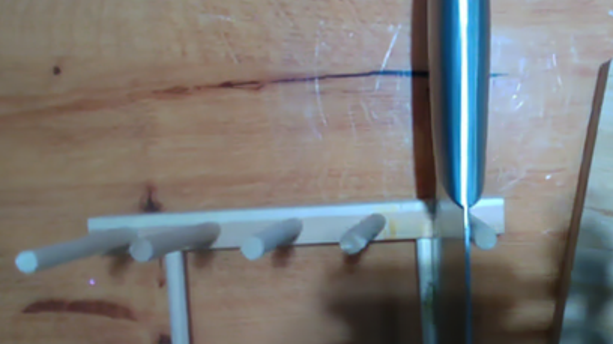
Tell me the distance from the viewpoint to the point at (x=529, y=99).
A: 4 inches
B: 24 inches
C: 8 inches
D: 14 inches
D
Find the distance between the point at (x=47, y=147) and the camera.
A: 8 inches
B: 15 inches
B
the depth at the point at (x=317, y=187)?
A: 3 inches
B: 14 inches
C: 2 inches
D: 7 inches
B
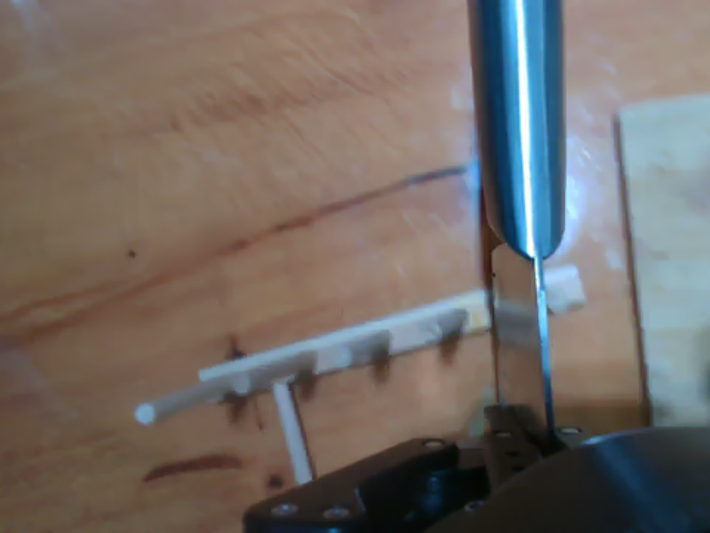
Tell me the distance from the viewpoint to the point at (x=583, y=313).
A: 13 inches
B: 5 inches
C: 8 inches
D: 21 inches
A
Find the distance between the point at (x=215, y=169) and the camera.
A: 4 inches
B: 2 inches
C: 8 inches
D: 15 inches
D
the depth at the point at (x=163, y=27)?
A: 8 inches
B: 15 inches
B
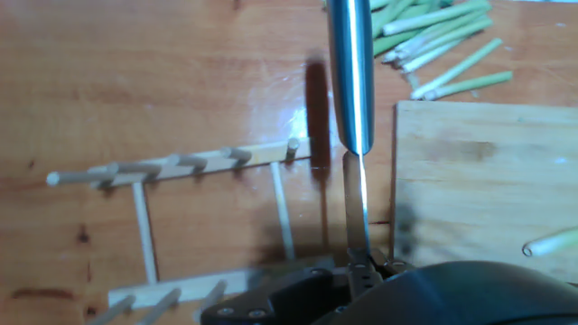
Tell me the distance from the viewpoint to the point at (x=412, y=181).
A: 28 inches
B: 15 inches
B
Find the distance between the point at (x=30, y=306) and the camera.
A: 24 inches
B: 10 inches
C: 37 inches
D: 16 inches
D
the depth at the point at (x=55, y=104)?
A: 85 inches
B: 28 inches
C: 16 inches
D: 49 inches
C
